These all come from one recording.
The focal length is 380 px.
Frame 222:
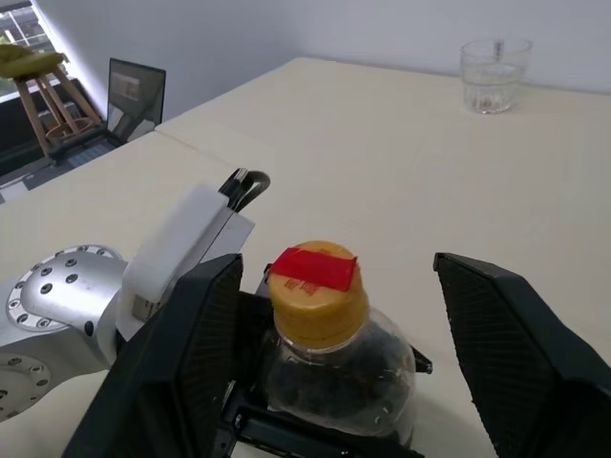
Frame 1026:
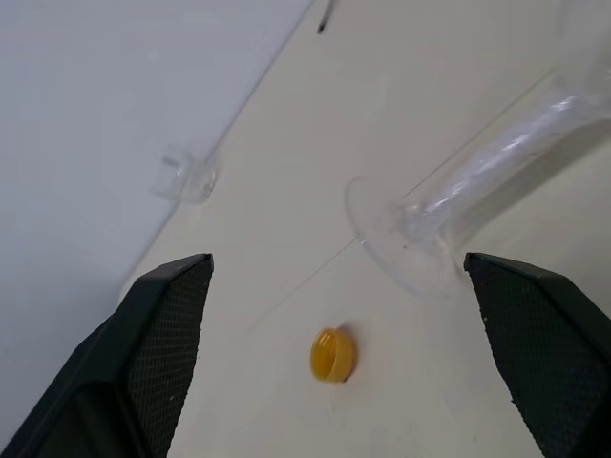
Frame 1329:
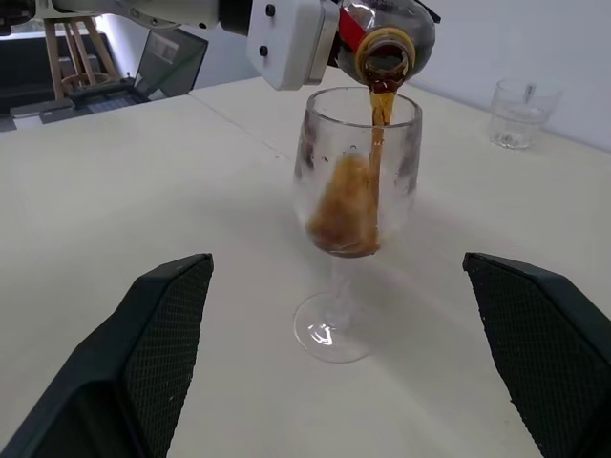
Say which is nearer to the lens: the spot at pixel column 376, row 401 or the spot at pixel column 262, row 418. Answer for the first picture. spot at pixel column 376, row 401
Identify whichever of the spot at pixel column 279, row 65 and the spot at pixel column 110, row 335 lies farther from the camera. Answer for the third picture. spot at pixel column 279, row 65
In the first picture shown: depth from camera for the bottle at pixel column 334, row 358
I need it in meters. 0.119
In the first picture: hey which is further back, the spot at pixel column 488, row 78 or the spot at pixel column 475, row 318 spot at pixel column 488, row 78
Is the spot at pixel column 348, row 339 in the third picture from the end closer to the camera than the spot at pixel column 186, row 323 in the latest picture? no
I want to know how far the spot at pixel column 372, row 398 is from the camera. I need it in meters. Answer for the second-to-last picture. 0.205
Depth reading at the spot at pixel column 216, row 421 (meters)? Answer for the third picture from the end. 0.076
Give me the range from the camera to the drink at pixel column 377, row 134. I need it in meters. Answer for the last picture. 0.177
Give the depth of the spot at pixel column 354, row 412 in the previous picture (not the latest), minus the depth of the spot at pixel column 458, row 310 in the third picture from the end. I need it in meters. 0.120
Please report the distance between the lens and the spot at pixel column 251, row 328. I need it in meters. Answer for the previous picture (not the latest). 0.339
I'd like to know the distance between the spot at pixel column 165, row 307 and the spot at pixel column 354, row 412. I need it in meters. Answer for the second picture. 0.177
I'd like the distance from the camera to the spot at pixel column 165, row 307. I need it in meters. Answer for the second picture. 0.069
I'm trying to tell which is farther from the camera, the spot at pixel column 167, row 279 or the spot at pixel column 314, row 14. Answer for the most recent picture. spot at pixel column 314, row 14
